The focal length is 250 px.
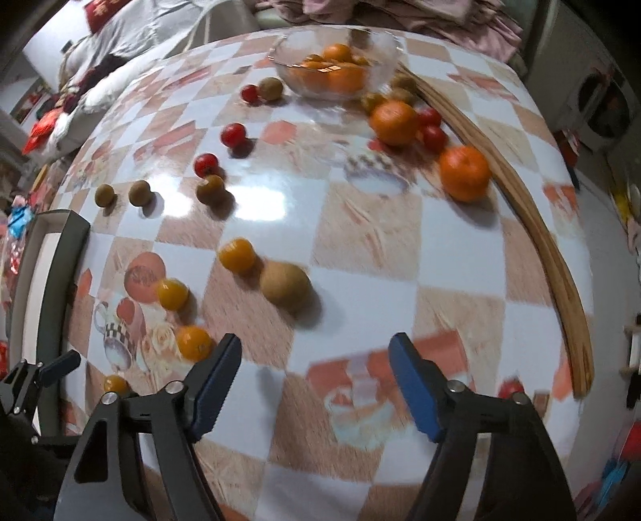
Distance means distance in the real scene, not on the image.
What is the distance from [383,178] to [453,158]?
5.3 centimetres

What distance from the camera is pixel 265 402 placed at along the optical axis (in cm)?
13.0

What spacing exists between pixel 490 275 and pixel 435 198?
0.214ft

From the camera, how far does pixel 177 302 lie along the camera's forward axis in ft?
0.466

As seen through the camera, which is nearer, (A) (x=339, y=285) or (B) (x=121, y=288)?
(A) (x=339, y=285)

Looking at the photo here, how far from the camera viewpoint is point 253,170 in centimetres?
17.7

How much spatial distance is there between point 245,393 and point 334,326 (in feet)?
0.224

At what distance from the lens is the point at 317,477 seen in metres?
0.113

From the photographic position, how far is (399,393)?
0.403 ft

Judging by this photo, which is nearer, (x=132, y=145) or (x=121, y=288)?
(x=121, y=288)

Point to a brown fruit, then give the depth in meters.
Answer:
(285, 287), 0.126 meters

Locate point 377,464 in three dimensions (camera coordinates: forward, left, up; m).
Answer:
(0.111, -0.037, -0.114)

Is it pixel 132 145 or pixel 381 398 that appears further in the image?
pixel 132 145

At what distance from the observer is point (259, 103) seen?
205 mm

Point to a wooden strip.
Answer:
(557, 273)

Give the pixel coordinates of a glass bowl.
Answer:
[383, 48]

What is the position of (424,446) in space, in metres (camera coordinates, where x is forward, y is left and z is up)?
(0.111, -0.066, -0.103)

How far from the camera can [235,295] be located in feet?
0.494

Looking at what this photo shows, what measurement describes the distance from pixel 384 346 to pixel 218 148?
208 millimetres

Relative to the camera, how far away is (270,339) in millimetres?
141
